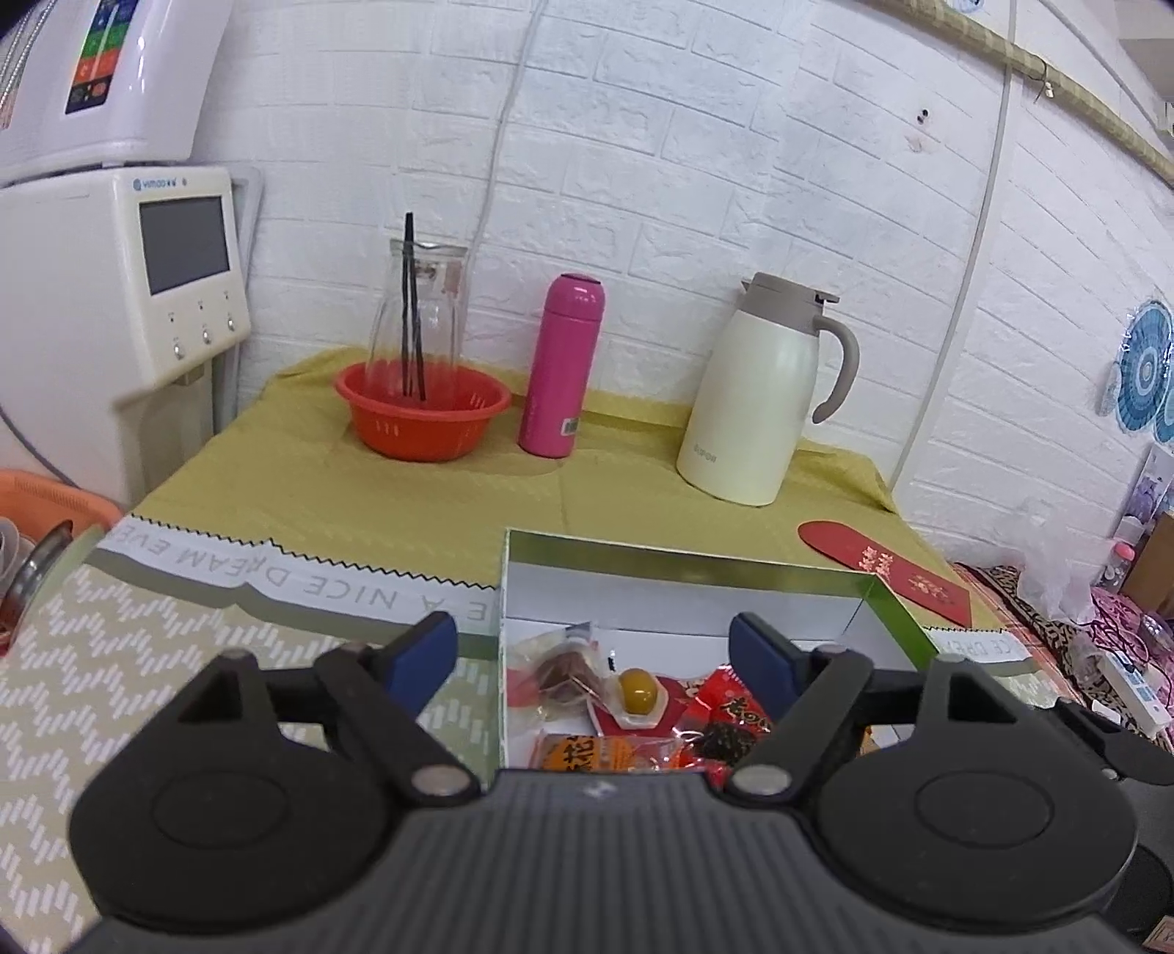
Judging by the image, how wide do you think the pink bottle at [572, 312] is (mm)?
61 mm
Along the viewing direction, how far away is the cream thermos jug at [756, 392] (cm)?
57.1 cm
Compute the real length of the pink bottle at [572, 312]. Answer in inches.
7.8 in
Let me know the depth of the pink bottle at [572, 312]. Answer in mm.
538 mm
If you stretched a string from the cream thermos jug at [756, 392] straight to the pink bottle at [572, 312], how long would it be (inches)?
8.4 in
